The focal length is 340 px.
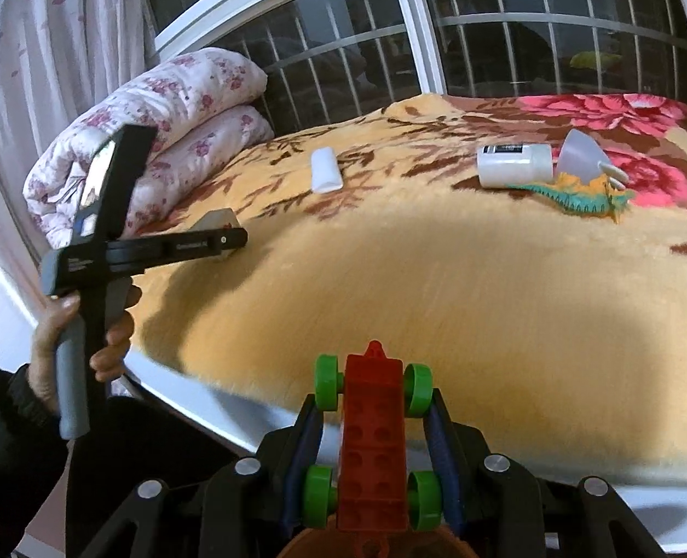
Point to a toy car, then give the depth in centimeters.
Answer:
(372, 448), 9.4 centimeters

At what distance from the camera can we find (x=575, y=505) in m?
0.053

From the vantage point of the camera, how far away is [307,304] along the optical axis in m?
0.205

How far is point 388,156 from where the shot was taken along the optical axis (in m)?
0.457

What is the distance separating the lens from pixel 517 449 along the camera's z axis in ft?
0.390

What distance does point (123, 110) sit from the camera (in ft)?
1.631

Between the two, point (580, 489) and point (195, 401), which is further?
point (195, 401)

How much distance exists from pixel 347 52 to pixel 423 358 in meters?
0.939

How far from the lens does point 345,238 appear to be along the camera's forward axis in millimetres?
262

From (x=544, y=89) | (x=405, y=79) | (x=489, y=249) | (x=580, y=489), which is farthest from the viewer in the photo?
(x=405, y=79)

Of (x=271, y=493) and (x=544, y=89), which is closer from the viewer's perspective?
(x=271, y=493)

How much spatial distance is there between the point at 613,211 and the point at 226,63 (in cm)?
85.3

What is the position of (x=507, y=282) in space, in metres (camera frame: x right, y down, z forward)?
(0.088, 0.000, 0.167)

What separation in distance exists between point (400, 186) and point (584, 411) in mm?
321

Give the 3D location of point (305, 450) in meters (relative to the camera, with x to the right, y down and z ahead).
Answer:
(-0.012, 0.050, 0.089)

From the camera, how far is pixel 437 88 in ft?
2.120

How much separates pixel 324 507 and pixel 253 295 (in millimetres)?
179

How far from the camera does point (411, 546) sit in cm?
39.9
